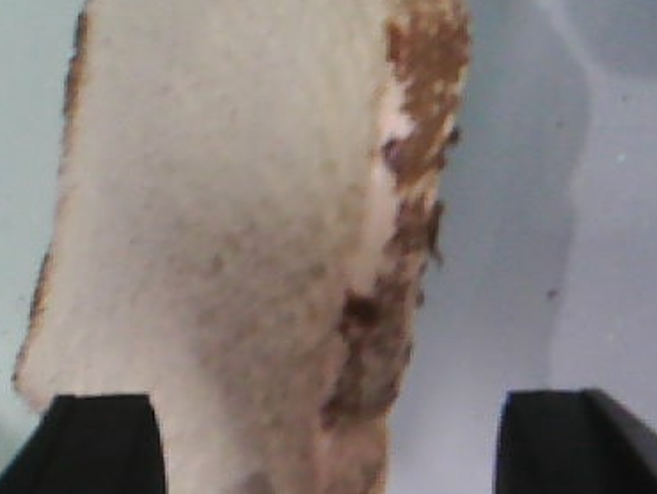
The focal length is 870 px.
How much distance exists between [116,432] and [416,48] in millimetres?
69

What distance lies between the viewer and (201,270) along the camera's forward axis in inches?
6.20

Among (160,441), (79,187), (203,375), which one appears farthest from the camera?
(79,187)

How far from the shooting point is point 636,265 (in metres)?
0.156

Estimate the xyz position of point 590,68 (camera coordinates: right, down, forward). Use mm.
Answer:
(47, -32, 159)

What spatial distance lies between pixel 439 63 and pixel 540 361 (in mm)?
64

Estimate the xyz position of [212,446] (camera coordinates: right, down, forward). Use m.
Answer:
(-0.020, 0.034, 0.151)

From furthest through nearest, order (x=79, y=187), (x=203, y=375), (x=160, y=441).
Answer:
(x=79, y=187)
(x=203, y=375)
(x=160, y=441)

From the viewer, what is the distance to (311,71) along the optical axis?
0.138m

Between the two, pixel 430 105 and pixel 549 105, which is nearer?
pixel 430 105

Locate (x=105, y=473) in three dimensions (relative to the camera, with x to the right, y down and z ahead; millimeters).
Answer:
(-27, 27, 106)

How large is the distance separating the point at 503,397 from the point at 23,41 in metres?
0.154

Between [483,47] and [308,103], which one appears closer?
[308,103]

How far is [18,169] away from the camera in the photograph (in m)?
0.233

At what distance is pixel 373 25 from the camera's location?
130 millimetres

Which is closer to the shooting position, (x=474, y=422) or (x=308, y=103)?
(x=308, y=103)

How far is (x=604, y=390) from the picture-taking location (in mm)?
160

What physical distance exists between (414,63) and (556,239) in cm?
5.2

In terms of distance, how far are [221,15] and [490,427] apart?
0.093 metres

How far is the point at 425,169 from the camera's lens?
13.3 cm

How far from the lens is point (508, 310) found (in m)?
0.168

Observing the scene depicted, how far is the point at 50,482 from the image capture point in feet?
0.342

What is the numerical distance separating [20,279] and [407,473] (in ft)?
0.388
